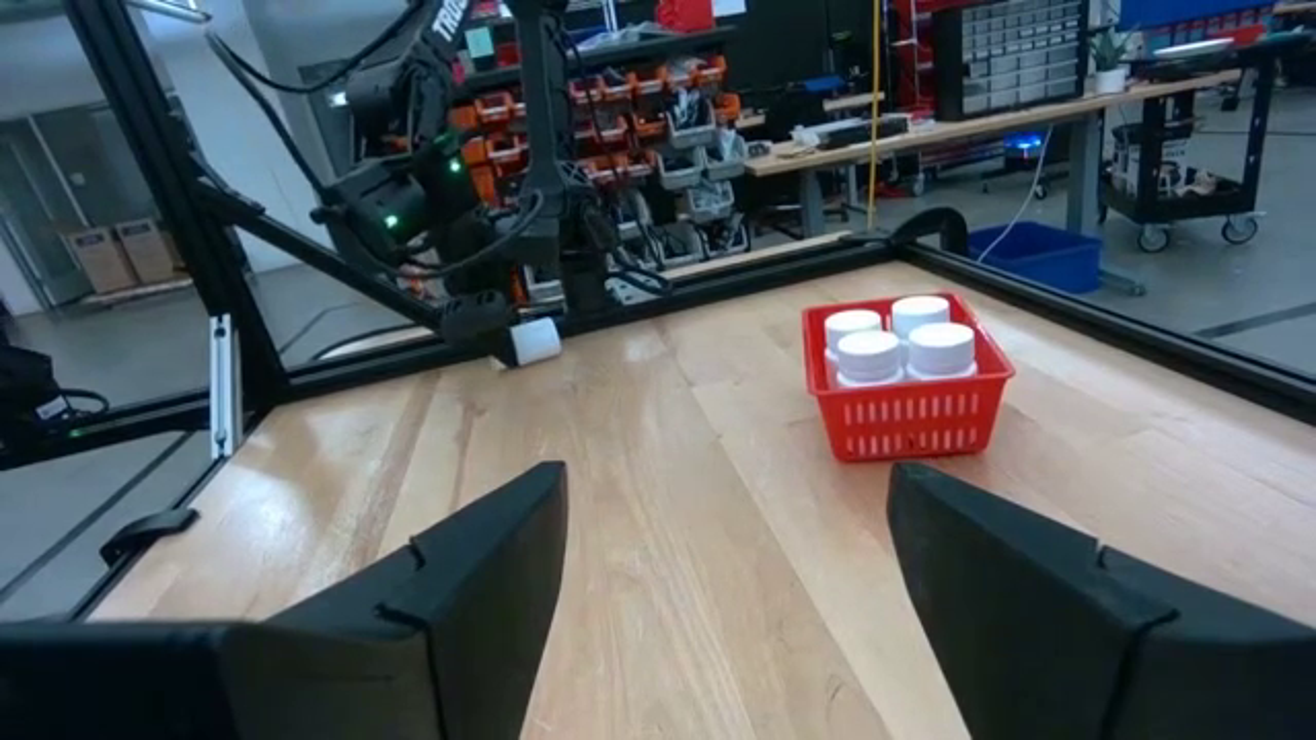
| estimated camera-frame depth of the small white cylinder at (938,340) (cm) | 38.8 |
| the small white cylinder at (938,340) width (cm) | 3.5 |
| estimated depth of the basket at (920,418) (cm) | 39.1 |
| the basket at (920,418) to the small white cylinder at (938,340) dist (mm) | 47 |
